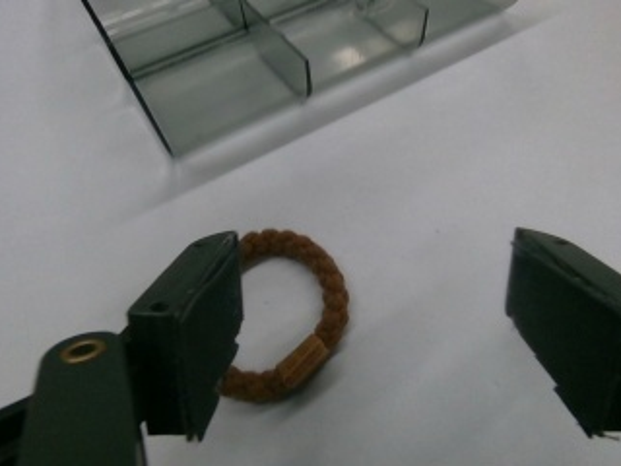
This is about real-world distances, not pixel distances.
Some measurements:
[request] Now find how far point (x=540, y=230) is from point (x=235, y=299). A rough figure will do.
[reply] approx. 11 cm
[request] what depth is point (x=109, y=142) at
A rough figure will do.
[reply] approx. 18 cm
[request] At what distance from the camera does point (x=540, y=230) appear? A rough figure will do.
[reply] approx. 14 cm
[request] Tell me how far into the scene point (x=121, y=259) sits, measured from the camera. A rough figure will do.
[reply] approx. 15 cm
[request] Which is closer to the camera if you compare point (x=577, y=204) and point (x=47, y=80)?
[reply] point (x=577, y=204)
[request] Could you work out the distance between point (x=121, y=259) and point (x=47, y=80)? A rough figure will do.
[reply] approx. 12 cm
[request] is point (x=41, y=195) behind point (x=235, y=299) depth-wise
[reply] yes
